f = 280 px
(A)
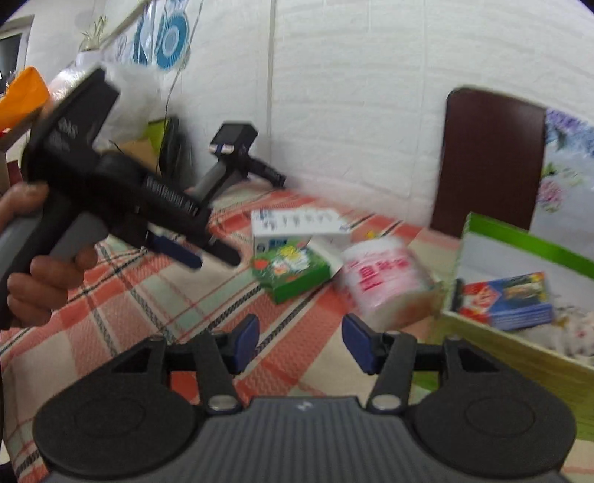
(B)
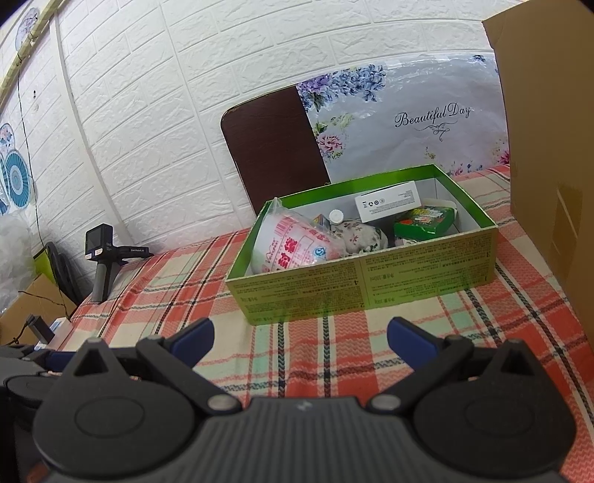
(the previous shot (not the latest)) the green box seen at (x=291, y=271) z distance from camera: 25.7 cm
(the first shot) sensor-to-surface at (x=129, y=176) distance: 13.1 cm
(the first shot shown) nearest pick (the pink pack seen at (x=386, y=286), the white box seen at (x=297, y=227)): the pink pack
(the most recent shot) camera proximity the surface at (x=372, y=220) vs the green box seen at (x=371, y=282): the green box seen at (x=371, y=282)
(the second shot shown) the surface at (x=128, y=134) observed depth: 50.0 cm
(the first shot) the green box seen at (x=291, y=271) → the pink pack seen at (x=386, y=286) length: 8.8 cm
